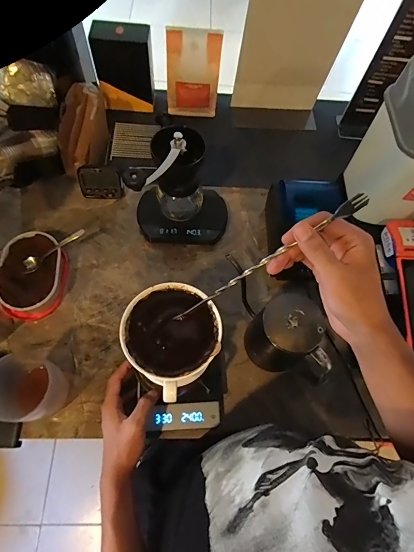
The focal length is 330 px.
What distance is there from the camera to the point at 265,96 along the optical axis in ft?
2.628

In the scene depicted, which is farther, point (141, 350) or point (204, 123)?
point (204, 123)

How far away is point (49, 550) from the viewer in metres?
1.195

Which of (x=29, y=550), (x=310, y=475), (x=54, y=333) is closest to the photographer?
(x=310, y=475)

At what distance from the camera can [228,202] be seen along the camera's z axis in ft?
2.357

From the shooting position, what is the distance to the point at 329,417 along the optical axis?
54.8cm

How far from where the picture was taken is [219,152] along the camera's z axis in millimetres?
805

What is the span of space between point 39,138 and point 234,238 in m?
0.411

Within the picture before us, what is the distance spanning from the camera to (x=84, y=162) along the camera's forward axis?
26.68 inches

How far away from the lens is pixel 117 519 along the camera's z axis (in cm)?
39.0

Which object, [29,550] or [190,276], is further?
[29,550]

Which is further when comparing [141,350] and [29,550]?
[29,550]

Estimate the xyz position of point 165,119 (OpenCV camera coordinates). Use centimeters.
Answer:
(-8.7, -33.1, 70.4)

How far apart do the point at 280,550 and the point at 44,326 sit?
50.6 cm

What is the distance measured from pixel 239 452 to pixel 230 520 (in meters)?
0.102

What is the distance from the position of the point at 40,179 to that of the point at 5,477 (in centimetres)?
113.4

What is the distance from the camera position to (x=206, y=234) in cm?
65.3

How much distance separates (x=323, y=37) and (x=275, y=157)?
0.246m

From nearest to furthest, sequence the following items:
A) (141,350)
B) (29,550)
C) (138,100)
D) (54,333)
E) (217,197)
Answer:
(141,350), (54,333), (217,197), (138,100), (29,550)

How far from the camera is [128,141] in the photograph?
68.9cm

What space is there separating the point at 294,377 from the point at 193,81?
0.650 meters

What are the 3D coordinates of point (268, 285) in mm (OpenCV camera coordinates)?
(117, 18, 635)

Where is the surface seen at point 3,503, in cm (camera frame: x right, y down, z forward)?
(-73.2, 81.9, 119.7)
